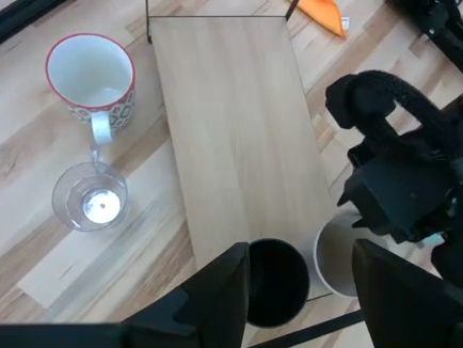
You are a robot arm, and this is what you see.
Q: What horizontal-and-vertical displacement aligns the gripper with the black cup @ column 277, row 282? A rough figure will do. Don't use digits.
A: Zero centimetres left, then fourteen centimetres down
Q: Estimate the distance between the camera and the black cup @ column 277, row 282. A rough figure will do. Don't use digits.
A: Thirty-three centimetres
